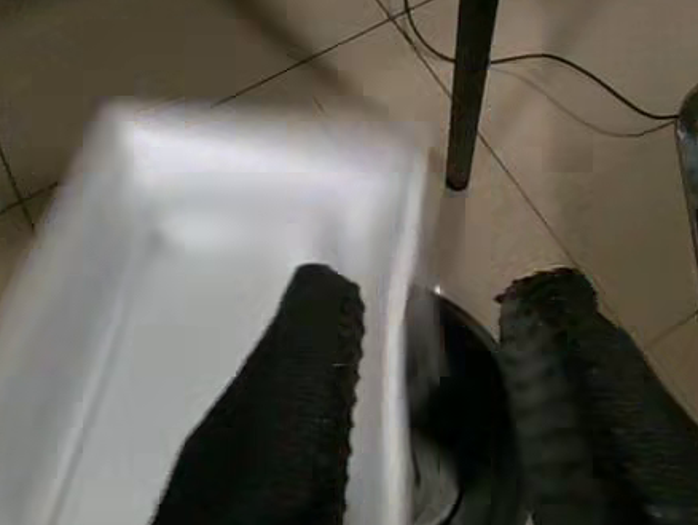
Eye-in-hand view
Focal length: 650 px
In this image, which is closer: point column 520, row 399 or the bin located at column 469, row 489? Reply in plain English. Point column 520, row 399 is nearer the lens.
In this image, which is closer: point column 676, row 158 or point column 599, row 321? Reply in plain English. Point column 599, row 321 is nearer the lens.
In this image, which is closer: point column 537, row 313 or point column 561, row 142? Reply in plain English. Point column 537, row 313 is nearer the lens.
Please report the distance between the lens and point column 37, row 72. A rough figure will do. Reply in plain English. Maybe 876 mm.
